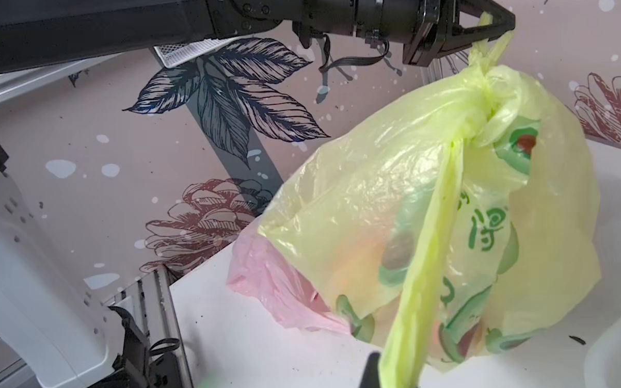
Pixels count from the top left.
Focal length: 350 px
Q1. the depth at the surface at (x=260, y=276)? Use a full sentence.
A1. The range from the camera to the surface at (x=260, y=276) is 21.1 inches.

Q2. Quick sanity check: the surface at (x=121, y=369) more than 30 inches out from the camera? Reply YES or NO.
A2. NO

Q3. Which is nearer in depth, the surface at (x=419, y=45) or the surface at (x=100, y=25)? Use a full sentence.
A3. Between the surface at (x=419, y=45) and the surface at (x=100, y=25), the lens is nearest to the surface at (x=100, y=25).

